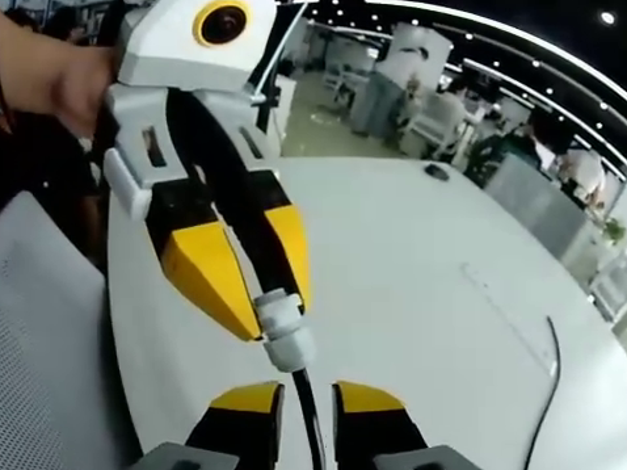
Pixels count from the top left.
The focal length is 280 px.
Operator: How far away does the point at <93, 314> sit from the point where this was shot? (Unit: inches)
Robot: 9.4 inches
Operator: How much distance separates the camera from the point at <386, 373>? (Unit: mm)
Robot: 289 millimetres
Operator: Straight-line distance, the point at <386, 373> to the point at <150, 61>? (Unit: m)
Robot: 0.352 metres
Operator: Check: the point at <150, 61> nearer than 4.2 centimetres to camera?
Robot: nope
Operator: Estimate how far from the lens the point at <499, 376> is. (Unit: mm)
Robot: 311 millimetres
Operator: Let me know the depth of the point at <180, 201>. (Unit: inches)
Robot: 3.8 inches
